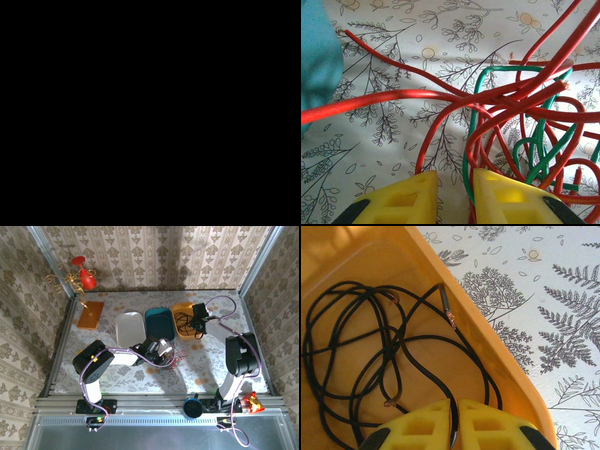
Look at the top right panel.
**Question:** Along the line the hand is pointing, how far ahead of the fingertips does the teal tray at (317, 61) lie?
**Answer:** about 0.9 cm

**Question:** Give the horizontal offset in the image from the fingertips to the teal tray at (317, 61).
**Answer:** left by 6.0 cm

